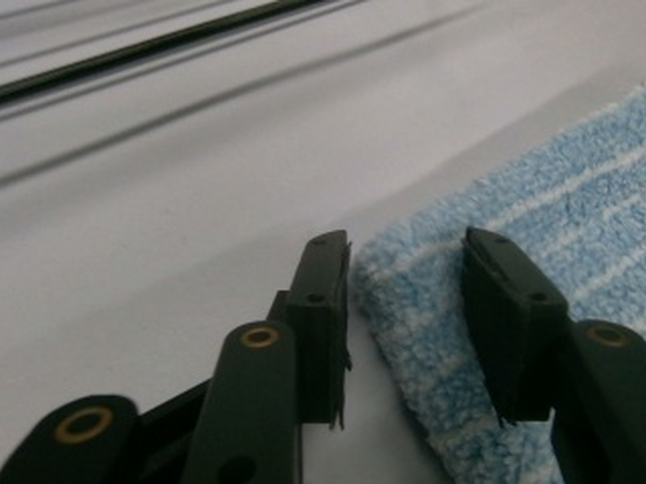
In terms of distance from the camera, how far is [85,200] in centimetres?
12.3

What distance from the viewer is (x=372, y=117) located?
0.143 metres

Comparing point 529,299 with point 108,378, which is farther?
point 108,378

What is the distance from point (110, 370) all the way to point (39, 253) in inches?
1.42

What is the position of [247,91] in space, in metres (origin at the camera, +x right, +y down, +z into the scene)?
(-0.024, -0.048, 0.142)

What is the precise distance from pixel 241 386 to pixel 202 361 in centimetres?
5.6

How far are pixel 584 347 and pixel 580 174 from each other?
0.192 ft

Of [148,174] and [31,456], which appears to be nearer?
[31,456]

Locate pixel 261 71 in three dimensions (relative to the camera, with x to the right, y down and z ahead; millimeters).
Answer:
(-20, -56, 146)

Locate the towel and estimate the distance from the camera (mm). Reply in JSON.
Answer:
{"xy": [618, 251], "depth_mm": 97}

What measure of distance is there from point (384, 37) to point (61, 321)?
13.5 cm

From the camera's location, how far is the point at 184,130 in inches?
5.30

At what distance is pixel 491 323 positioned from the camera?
78mm

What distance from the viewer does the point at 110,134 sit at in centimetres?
13.2

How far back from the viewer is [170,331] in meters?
0.111

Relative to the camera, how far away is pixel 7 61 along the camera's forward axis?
139 mm

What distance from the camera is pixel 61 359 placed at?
10.7 cm
